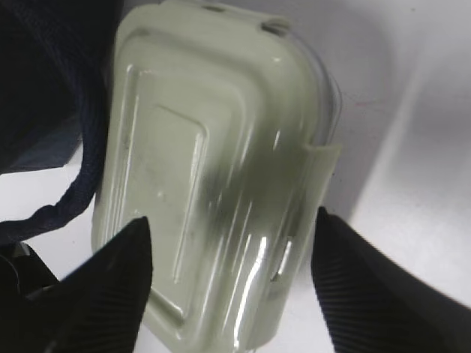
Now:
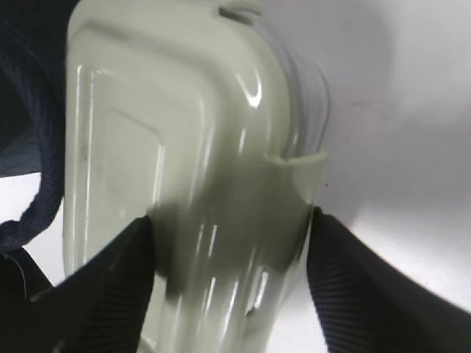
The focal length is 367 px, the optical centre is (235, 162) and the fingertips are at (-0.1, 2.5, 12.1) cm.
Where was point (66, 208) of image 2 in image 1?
[102, 194]
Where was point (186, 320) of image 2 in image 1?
[219, 282]
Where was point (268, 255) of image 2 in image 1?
[293, 227]
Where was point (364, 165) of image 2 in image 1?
[368, 156]
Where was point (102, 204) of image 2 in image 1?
[141, 187]
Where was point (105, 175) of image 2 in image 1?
[145, 162]
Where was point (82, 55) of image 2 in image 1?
[131, 58]
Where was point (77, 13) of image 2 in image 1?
[127, 21]
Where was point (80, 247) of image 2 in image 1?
[113, 230]
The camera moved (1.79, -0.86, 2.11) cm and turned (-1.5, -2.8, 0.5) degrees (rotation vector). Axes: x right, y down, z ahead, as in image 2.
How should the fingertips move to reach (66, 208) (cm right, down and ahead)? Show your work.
Match in image 1: (102, 194)
Lens distortion: small
With the camera's turn undone = (102, 194) rotated by (1.5, 2.8, -0.5) degrees = (122, 185)
Shift in x = 122 − 66 = 56 px
Pixels from centre = 122 − 235 = -113 px
Depth = (focal length × move right − pixels from centre × move ahead) ÷ shift = (367 × 1.79 − (-113) × 2.11) ÷ 56 = (656.93 − (-238.43)) ÷ 56 = 895.36 ÷ 56 = 16.0 cm
Right of the camera = (x − centre x) × depth ÷ focal length = (66 − 235) × 16.0 ÷ 367 = -7.4 cm
Down from the camera = (y − centre y) × depth ÷ focal length = (208 − 162) × 16.0 ÷ 367 = 2.0 cm
Offset = (right, down, depth) − fingertips = (-7.4, 2.0, 16.0) − (-0.1, 2.5, 12.1) = (-7.3, -0.5, 3.9) cm
Between the fingers? no
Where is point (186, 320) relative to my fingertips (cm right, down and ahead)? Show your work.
Match in image 1: (219, 282)
Lens distortion: small
With the camera's turn undone = (219, 282) rotated by (1.5, 2.8, -0.5) degrees = (238, 271)
Shift in x = 238 − 186 = 52 px
Pixels from centre = 238 − 235 = 3 px
Depth = (focal length × move right − pixels from centre × move ahead) ÷ shift = (367 × 1.79 − 3 × 2.11) ÷ 52 = (656.93 − 6.33) ÷ 52 = 650.6 ÷ 52 = 12.5 cm
Right of the camera = (x − centre x) × depth ÷ focal length = (186 − 235) × 12.5 ÷ 367 = -1.7 cm
Down from the camera = (y − centre y) × depth ÷ focal length = (320 − 162) × 12.5 ÷ 367 = 5.4 cm
Offset = (right, down, depth) − fingertips = (-1.7, 5.4, 12.5) − (-0.1, 2.5, 12.1) = (-1.6, 2.9, 0.4) cm
Between the fingers? no
